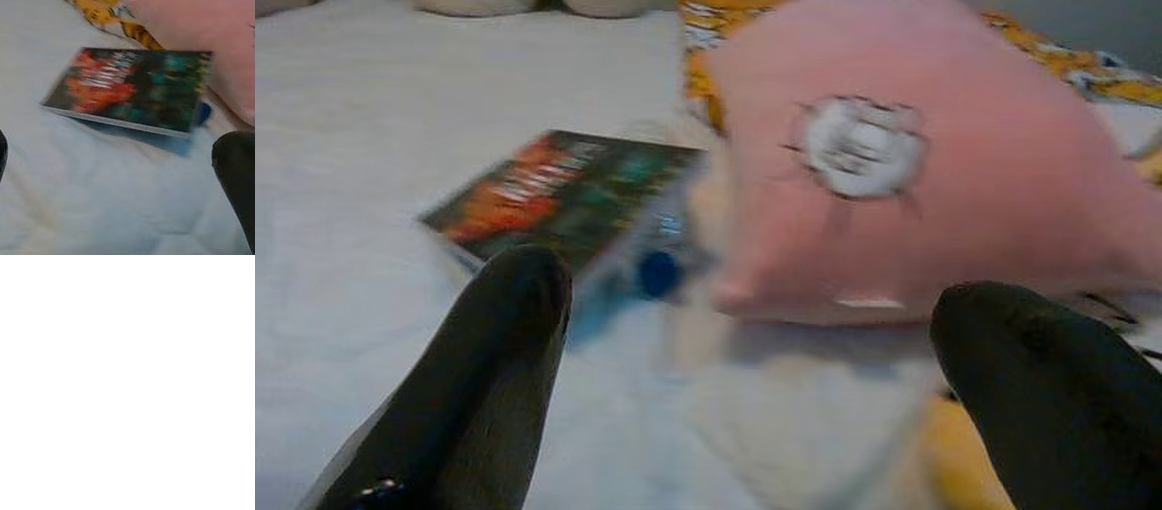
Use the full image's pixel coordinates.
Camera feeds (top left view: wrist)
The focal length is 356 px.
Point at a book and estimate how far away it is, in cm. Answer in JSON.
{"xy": [131, 87], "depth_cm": 46.8}
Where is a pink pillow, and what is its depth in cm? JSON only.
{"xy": [254, 39], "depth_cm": 47.0}
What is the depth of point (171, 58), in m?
0.486
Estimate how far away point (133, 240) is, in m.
0.347
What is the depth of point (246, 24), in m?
0.486
